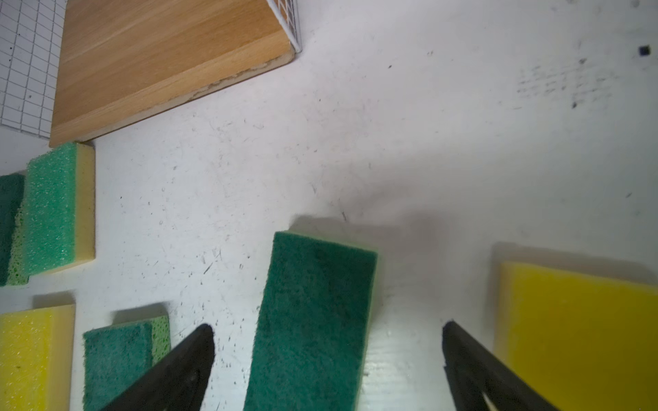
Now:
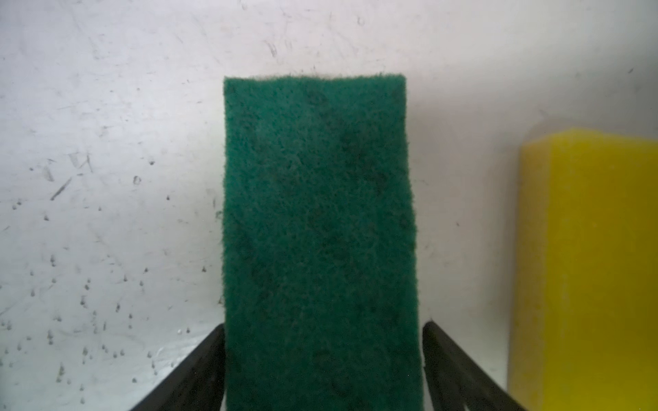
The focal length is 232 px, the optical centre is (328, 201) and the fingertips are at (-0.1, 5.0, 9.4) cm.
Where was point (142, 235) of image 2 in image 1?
[242, 298]
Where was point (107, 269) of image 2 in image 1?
[225, 316]
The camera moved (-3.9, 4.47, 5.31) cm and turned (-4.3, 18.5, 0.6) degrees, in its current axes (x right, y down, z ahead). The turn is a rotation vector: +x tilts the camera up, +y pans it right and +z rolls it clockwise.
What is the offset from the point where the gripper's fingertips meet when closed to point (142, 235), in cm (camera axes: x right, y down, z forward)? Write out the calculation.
Match in image 1: (242, 298)
Lens distortion: small, but non-square pixels can throw off triangulation
Depth: about 10.0 cm
Right of the camera: about -8.0 cm
Down from the camera: about 1.3 cm
From the fingertips = (right, down, depth) - fingertips = (-8.0, 1.3, 10.0) - (-0.1, 5.0, 9.4) = (-7.9, -3.7, 0.6) cm
Between the fingers? no
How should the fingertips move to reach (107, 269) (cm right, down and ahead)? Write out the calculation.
Match in image 1: (225, 316)
Lens distortion: small, but non-square pixels can throw off triangulation
Depth: about 9.8 cm
Right of the camera: about -9.4 cm
Down from the camera: about 2.7 cm
From the fingertips = (right, down, depth) - fingertips = (-9.4, 2.7, 9.8) - (-0.1, 5.0, 9.4) = (-9.3, -2.3, 0.4) cm
Between the fingers? no
